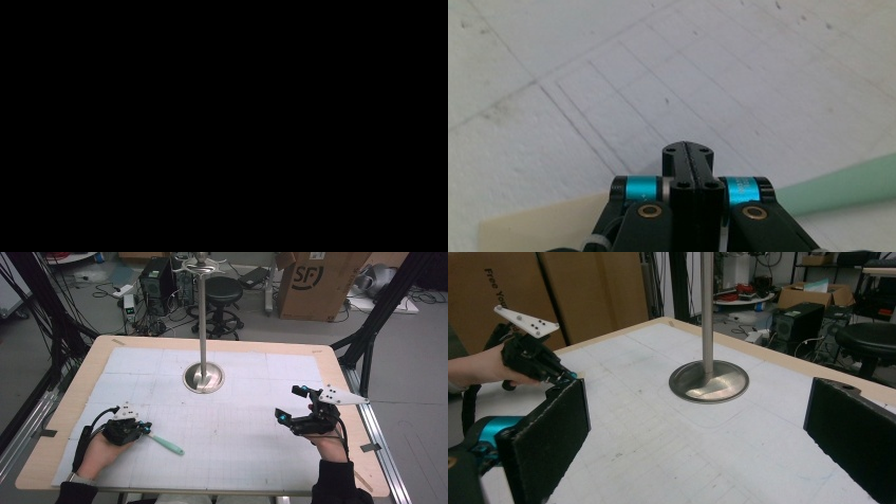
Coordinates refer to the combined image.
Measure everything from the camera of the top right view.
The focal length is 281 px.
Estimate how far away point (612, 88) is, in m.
0.134
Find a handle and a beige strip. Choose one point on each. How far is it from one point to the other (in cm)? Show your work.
Handle: pixel (861, 184), depth ≈ 11.5 cm
Beige strip: pixel (540, 225), depth ≈ 10.6 cm
Gap in the image plane ≈ 12.9 cm
Depth gap = 11.5 − 10.6 = 0.9 cm
Straight-line distance = √(gap in the image plane² + depth gap²) = √(12.9² + 0.9²) = 12.9 cm
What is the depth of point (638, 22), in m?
0.155
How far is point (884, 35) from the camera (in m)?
0.154
